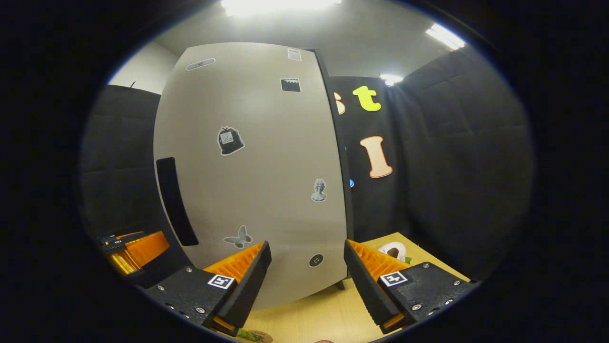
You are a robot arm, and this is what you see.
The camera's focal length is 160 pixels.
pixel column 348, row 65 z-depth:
95.8 centimetres
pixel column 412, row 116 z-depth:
74.7 centimetres
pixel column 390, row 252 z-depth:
45.5 centimetres
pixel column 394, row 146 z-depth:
87.0 centimetres
